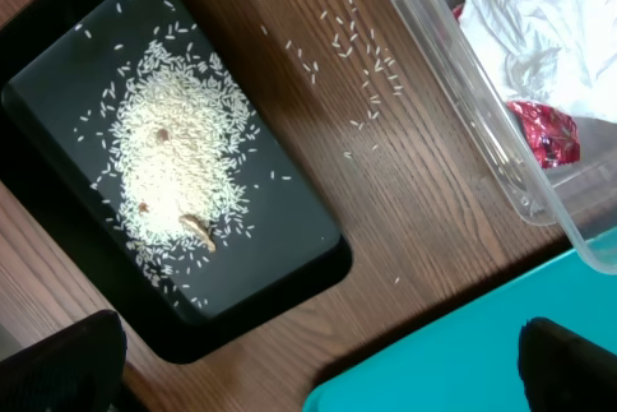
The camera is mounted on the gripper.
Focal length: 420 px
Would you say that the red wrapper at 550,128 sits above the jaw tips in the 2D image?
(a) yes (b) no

a

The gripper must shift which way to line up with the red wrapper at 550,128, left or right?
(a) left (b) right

b

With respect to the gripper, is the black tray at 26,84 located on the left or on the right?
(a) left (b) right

a

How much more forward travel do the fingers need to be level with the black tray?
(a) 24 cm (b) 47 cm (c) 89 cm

a

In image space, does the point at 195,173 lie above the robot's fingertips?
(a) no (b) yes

b

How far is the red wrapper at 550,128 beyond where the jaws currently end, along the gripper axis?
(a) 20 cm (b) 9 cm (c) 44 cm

a

